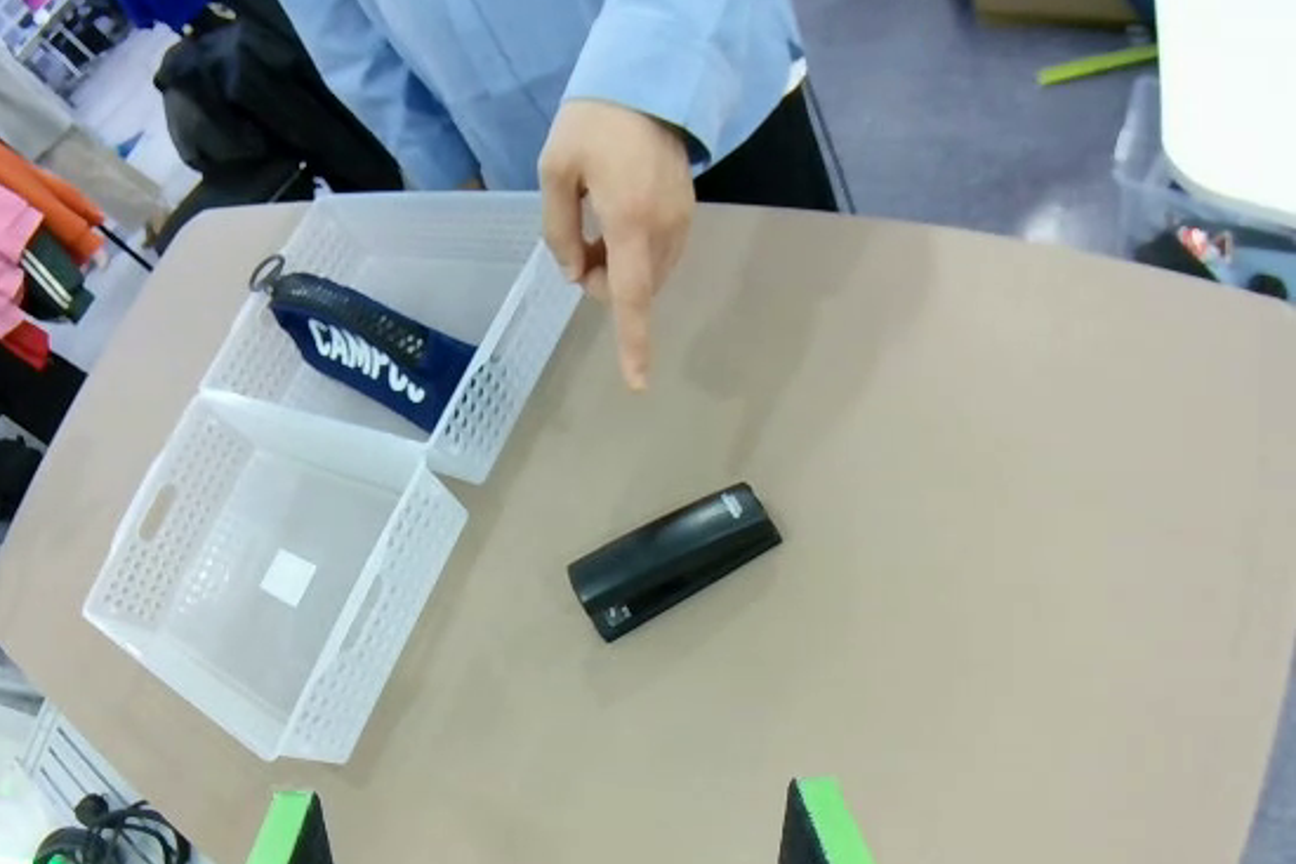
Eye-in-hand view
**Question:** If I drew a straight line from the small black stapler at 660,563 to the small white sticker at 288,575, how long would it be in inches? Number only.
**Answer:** 12.7

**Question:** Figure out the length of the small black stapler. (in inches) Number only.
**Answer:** 4.4

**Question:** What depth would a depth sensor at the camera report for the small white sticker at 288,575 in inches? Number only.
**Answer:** 25.5

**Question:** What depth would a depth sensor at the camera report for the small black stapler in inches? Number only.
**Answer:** 18.0

